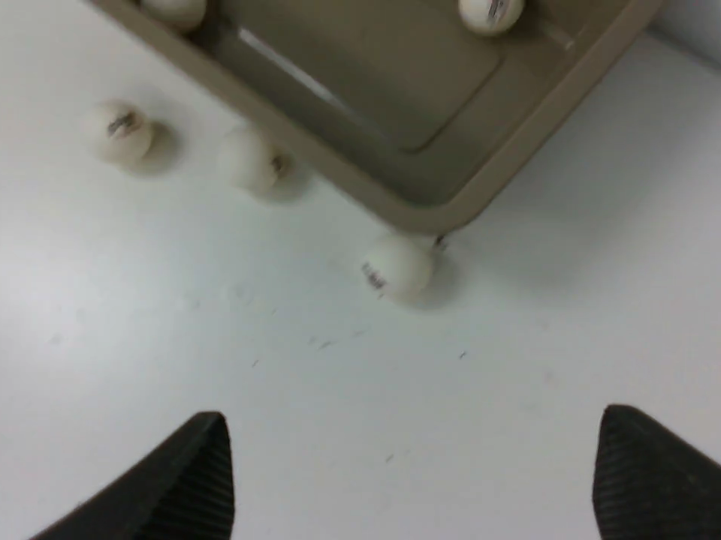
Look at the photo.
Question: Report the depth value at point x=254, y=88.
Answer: 45.2 cm

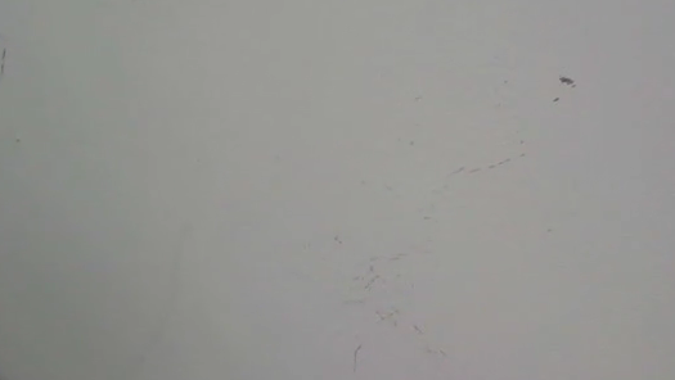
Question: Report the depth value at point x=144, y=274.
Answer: 54.3 cm

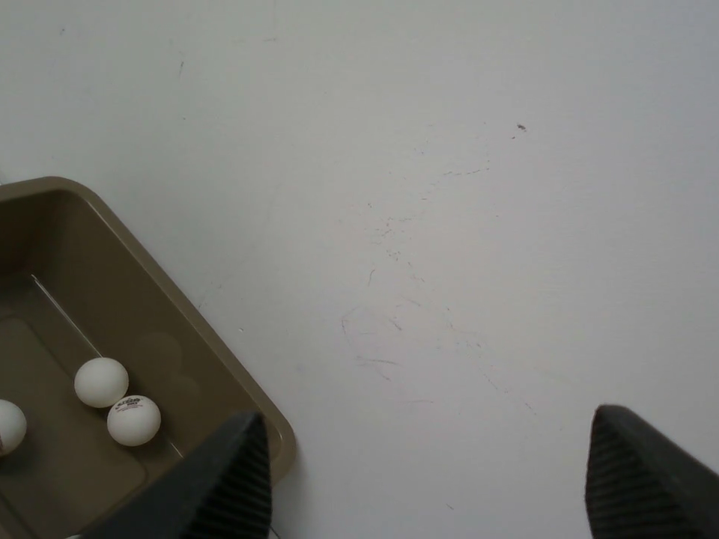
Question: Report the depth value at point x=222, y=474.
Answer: 9.3 cm

